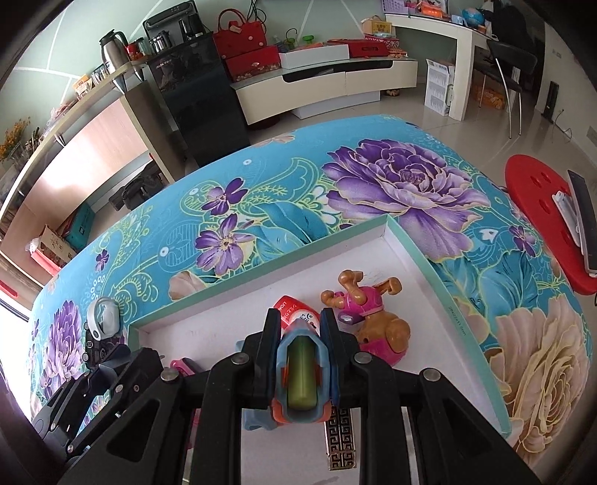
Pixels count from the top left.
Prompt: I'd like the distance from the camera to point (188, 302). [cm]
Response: I'd estimate 19.8 centimetres.

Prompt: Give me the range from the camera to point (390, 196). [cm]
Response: Roughly 24.2 centimetres.

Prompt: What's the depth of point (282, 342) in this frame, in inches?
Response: Looks like 3.5 inches.

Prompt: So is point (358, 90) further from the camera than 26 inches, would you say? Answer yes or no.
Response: Yes

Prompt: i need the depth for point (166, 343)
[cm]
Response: It's about 20.0 centimetres away.

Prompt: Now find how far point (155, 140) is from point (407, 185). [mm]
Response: Close to 993 millimetres.

